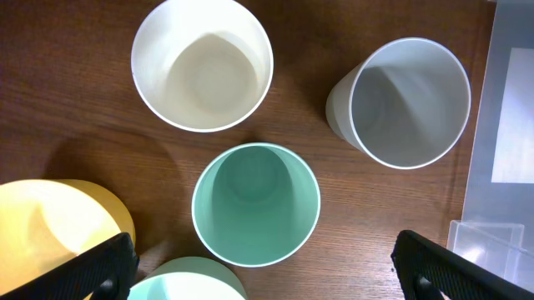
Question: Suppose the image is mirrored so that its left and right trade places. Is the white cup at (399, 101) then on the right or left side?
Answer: Left.

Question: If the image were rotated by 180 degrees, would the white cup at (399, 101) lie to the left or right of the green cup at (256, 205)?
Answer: Left.

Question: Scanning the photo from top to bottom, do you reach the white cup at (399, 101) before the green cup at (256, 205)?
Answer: Yes.

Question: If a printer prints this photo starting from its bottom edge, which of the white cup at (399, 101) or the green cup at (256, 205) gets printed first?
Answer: The green cup.

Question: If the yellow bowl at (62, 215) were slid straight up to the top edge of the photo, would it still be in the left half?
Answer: Yes.

